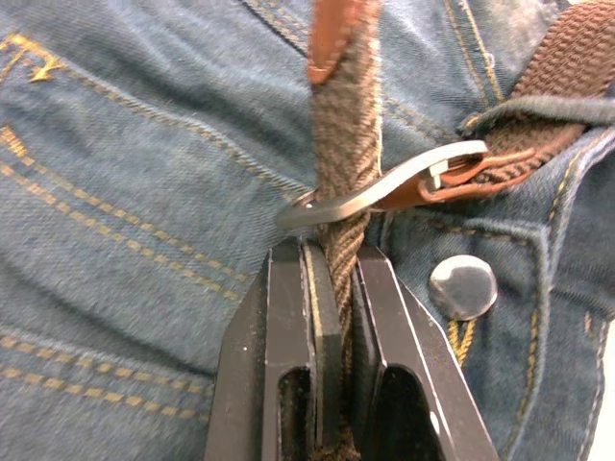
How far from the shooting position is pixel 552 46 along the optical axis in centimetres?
14.1

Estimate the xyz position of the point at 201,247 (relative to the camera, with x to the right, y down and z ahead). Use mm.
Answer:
(-27, 5, 99)

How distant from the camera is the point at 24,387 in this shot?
0.079 metres

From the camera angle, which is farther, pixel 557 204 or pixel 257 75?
pixel 257 75

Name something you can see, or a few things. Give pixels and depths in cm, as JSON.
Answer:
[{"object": "silver-grey rectangular metal buckle", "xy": [384, 187], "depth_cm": 7.0}, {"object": "round silver metal button", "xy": [463, 286], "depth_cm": 9.3}, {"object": "brown woven braided belt", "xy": [345, 164], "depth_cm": 7.1}]

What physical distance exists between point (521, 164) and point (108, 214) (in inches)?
4.19

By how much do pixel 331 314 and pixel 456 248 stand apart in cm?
5.0

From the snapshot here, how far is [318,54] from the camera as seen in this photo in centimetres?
7.0

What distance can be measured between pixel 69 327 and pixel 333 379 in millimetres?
62

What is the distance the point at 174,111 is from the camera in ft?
0.372

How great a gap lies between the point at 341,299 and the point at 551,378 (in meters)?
0.069

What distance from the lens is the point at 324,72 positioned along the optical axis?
0.228ft

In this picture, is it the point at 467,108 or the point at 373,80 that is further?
the point at 467,108

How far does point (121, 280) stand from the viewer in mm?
90

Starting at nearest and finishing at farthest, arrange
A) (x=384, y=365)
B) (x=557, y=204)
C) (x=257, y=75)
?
(x=384, y=365) < (x=557, y=204) < (x=257, y=75)

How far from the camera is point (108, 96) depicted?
10.8 cm

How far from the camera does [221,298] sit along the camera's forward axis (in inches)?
3.75

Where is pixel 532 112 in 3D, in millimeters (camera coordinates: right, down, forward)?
(69, -35, 113)
